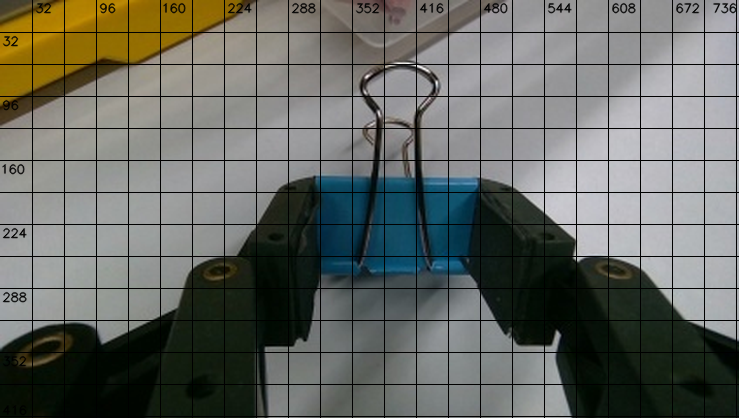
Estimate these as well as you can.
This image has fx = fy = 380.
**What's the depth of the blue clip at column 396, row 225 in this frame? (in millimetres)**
100

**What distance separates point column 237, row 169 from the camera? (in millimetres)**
133

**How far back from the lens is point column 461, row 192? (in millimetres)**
97

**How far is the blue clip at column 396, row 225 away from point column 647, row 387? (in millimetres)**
64

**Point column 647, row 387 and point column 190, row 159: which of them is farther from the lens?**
point column 190, row 159

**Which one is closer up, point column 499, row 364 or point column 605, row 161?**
point column 499, row 364

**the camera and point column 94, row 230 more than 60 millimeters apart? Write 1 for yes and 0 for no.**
1

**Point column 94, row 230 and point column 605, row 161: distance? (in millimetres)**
180

